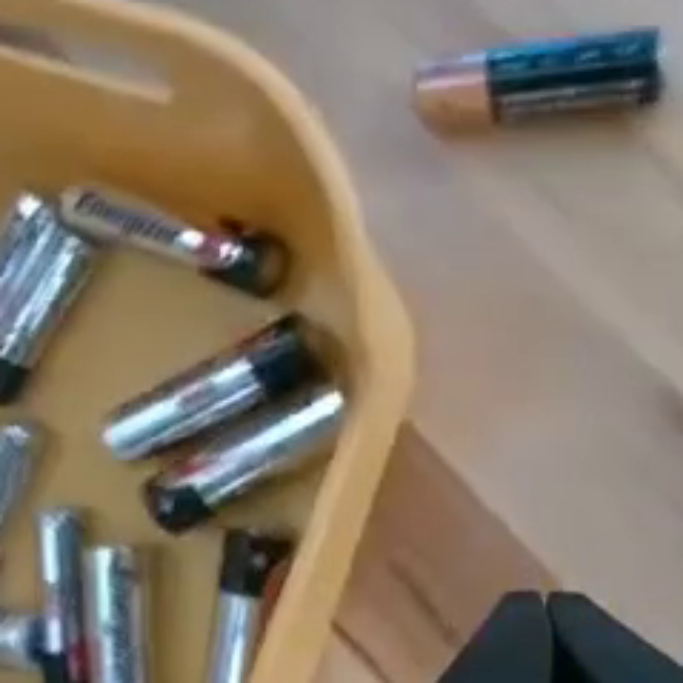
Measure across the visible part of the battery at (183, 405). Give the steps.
Actual size ≈ 5.1 cm
Endpoints: (106, 444), (307, 343)
Size in pixels = √((307 - 106)² + (444 - 343)²) = 225 px
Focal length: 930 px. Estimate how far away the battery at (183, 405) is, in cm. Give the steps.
Distance from the camera = focal length · actual size / size in pixels = 930 · 5.1 / 225 = 21.1 cm
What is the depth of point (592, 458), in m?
0.19
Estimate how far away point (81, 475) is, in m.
0.21
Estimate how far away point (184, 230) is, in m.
0.19
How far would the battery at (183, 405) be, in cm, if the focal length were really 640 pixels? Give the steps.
Distance from the camera = focal length · actual size / size in pixels = 640 · 5.1 / 225 = 14.5 cm
